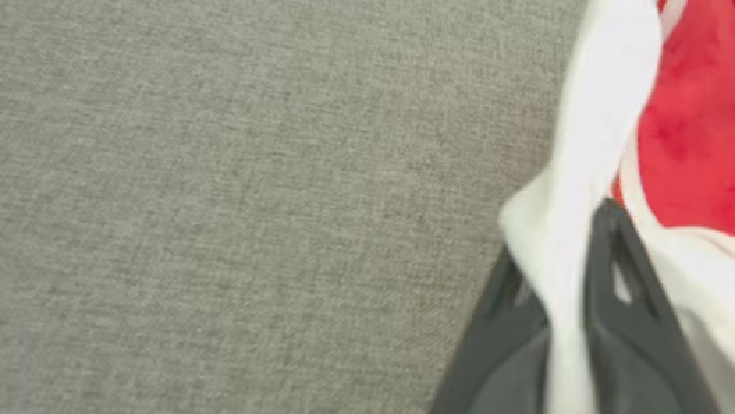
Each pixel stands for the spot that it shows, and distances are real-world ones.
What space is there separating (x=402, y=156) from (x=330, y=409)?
0.210ft

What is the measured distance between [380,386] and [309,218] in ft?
0.140

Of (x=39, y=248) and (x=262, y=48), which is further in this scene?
(x=262, y=48)

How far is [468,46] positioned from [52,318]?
0.122 metres

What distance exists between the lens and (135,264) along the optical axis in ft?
0.500

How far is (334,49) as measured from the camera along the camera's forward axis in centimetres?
19.4

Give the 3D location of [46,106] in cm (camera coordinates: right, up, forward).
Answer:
(-7.2, 2.3, 17.8)

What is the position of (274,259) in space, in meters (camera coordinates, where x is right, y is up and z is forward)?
(-0.018, -0.011, 0.153)

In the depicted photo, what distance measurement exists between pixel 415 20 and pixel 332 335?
104mm

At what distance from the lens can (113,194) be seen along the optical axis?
0.163 metres

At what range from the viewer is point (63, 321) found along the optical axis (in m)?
0.146

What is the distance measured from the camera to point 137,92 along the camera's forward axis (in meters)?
0.181

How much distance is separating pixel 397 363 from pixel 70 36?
12.1 centimetres

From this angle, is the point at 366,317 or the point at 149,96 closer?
the point at 366,317

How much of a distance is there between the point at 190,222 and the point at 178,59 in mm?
52

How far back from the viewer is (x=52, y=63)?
18.7cm

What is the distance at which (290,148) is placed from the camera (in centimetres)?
17.2

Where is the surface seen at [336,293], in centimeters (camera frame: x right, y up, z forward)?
(-0.6, -1.8, 14.9)

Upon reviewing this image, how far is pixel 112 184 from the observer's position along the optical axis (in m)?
0.164

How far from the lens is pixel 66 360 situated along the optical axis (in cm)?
14.1

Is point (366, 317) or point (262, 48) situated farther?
point (262, 48)
